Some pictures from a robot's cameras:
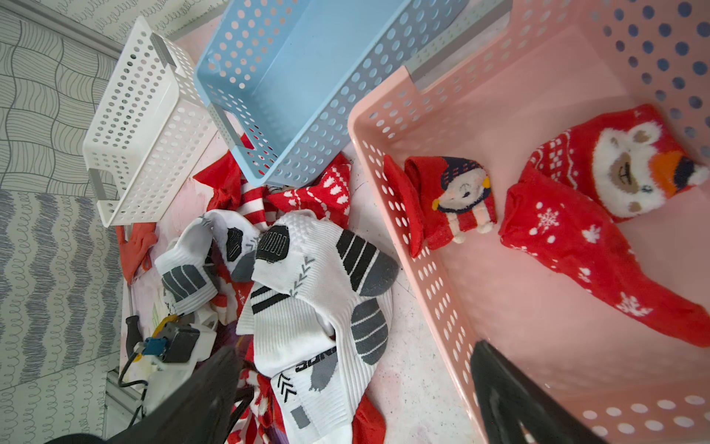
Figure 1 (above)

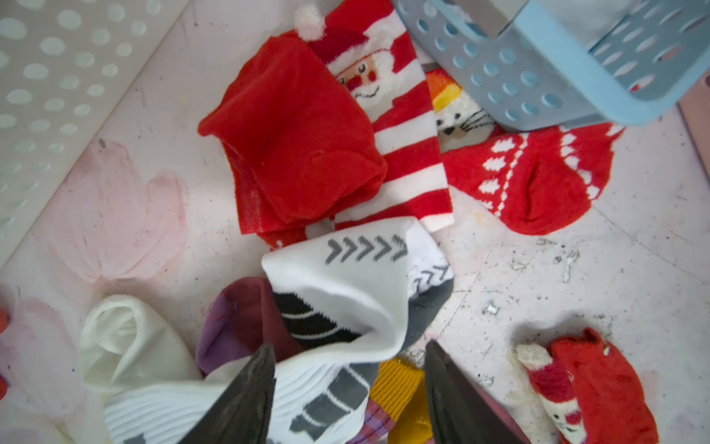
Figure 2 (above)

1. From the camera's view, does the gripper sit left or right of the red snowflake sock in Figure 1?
Left
